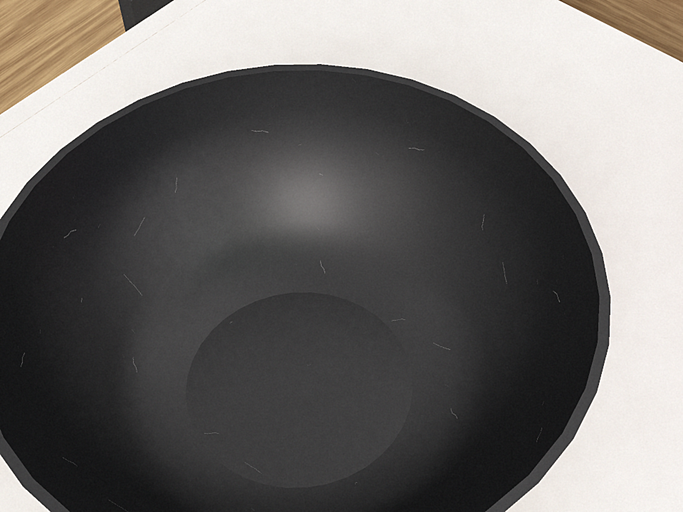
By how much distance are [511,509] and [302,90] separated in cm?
14.8

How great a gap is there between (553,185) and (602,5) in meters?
0.292

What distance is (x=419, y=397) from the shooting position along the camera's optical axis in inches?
13.17

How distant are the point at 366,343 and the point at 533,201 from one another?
0.071 metres

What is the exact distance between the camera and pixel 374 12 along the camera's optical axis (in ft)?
1.499

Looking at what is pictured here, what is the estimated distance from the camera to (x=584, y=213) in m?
0.308

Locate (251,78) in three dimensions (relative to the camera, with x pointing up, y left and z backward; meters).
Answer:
(0.058, 0.029, -0.348)

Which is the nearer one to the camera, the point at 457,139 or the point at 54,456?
the point at 54,456

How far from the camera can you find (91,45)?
1.185 meters

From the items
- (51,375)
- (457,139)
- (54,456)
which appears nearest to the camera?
(54,456)

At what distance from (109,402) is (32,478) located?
0.066m

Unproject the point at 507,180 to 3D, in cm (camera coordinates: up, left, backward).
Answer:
(2.4, -5.2, -33.3)

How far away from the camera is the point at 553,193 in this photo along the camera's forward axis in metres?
0.316

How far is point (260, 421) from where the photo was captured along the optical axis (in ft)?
1.087

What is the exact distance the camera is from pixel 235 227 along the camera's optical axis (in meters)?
0.364

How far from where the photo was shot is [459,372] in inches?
13.19

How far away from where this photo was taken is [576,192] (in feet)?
1.285

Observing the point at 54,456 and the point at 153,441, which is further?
the point at 153,441

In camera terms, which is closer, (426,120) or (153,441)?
(153,441)

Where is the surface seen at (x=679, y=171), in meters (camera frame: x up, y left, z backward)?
(0.031, -0.125, -0.397)

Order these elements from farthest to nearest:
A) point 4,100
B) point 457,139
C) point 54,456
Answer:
1. point 4,100
2. point 457,139
3. point 54,456

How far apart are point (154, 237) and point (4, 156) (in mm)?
93

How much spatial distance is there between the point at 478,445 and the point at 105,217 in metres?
0.137
